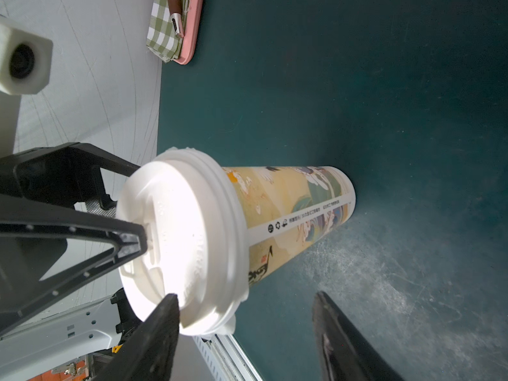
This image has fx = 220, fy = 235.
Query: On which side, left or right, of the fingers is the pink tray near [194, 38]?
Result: For the pink tray near [194, 38], it's left.
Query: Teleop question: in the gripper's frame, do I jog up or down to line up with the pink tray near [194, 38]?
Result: You'd move up.
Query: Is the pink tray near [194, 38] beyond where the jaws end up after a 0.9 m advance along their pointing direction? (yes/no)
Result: No.
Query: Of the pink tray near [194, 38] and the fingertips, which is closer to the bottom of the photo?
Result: The fingertips are closer to the bottom edge than the pink tray near [194, 38].
